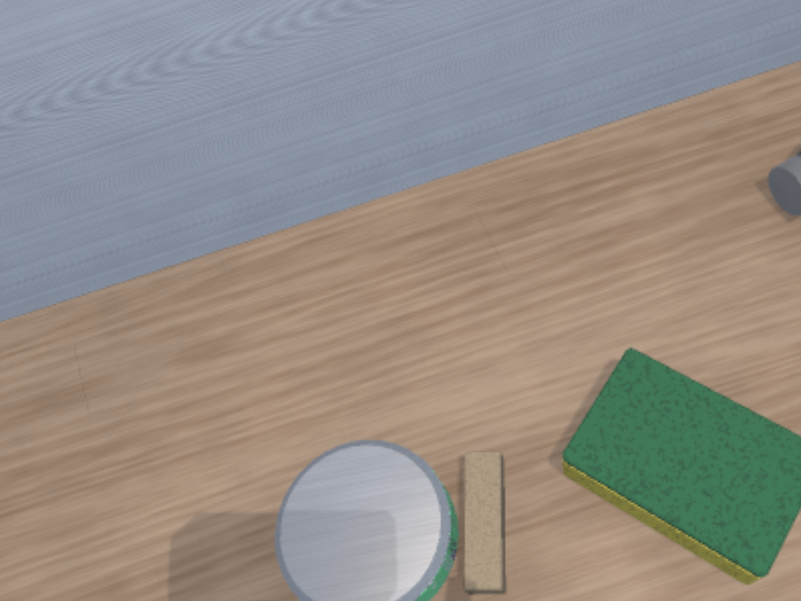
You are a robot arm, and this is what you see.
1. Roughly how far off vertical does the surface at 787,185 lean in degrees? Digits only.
1
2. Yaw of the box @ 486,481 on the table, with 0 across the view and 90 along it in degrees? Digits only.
87
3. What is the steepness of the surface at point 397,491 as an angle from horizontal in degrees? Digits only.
0
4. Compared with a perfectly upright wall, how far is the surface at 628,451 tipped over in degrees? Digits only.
90
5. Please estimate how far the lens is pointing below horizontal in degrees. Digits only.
61
